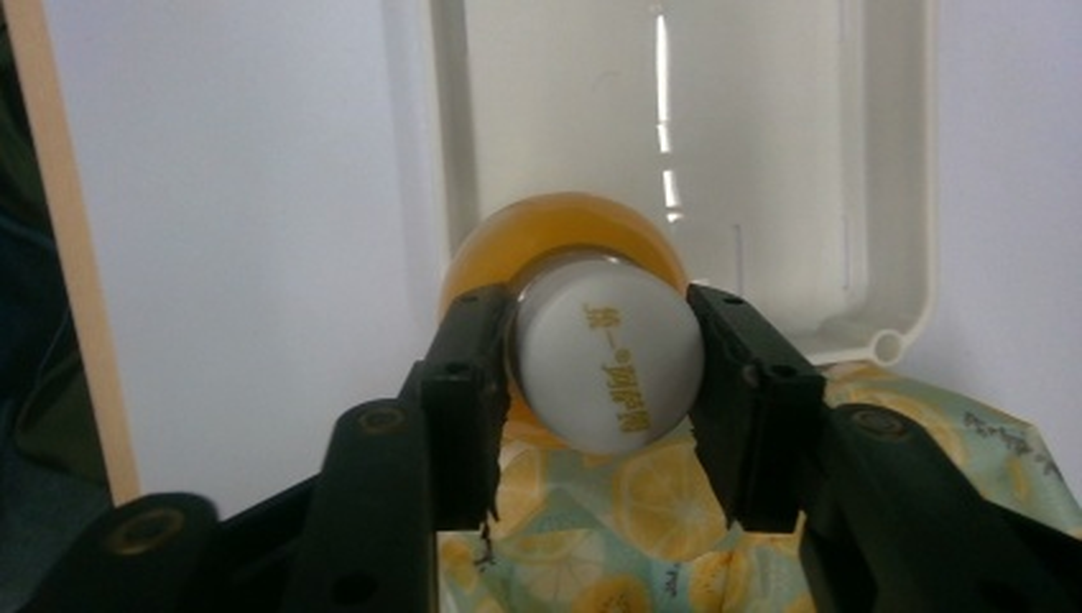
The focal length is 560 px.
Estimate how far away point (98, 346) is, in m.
0.233
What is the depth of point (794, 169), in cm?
26.0
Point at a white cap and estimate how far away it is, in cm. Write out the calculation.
Pixel: (606, 325)
Edges: (609, 261), (609, 453)
Size in the image = 453 − 261 = 192 px
Physical size ≈ 3.1 cm
Distance from the camera = focal length × physical size ÷ size in the image = 560 × 3.1 ÷ 192 = 9.0 cm
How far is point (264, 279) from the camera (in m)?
0.238
